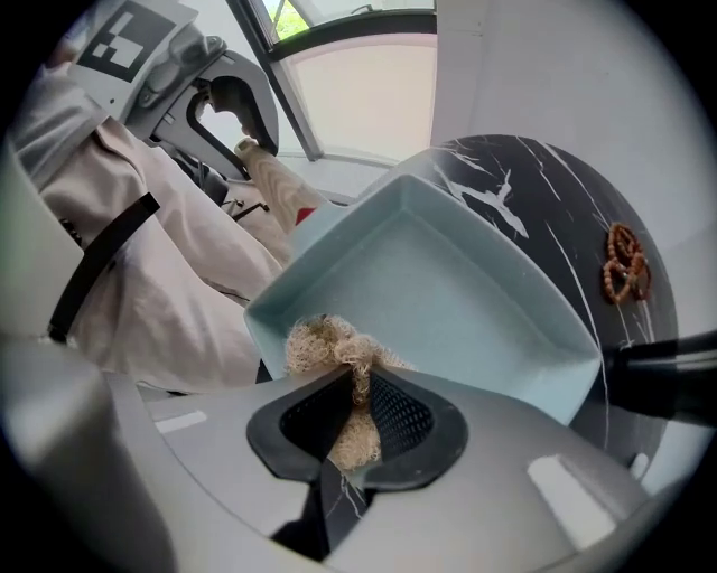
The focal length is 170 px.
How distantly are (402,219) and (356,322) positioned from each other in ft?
0.30

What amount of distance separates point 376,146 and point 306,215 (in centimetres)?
120.9

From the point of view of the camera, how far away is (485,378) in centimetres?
9.3

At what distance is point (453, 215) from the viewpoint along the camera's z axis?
11.2 cm

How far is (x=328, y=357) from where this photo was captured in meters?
0.11

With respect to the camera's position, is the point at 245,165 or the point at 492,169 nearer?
the point at 245,165

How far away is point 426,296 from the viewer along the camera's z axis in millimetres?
118

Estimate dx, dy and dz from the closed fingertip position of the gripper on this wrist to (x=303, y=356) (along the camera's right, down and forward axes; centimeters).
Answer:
(-3.4, 0.0, 0.6)

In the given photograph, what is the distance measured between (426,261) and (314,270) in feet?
0.28

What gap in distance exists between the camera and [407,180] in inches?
4.63

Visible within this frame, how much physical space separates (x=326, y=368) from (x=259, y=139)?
0.680 feet

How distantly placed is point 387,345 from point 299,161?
1.68 m

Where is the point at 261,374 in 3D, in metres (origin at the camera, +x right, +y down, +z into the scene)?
(-0.090, 0.084, 0.130)

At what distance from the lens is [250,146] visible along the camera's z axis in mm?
125

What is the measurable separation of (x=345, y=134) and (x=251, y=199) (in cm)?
105.6

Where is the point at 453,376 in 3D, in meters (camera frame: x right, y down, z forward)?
(0.063, 0.065, 0.099)

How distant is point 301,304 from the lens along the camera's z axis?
0.434 feet

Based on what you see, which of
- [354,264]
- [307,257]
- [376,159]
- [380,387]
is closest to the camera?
[380,387]

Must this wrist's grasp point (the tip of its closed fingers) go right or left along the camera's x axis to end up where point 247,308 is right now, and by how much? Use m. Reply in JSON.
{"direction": "left", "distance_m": 0.074}

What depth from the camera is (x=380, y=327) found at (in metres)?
0.12

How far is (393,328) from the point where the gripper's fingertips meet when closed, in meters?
0.04

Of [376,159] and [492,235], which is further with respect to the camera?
[376,159]

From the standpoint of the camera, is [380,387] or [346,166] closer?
[380,387]

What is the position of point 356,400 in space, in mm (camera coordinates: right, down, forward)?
(-3, 80, 102)

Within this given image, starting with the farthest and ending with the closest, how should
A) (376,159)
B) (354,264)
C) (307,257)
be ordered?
(376,159)
(354,264)
(307,257)

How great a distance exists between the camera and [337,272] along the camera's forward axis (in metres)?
0.13
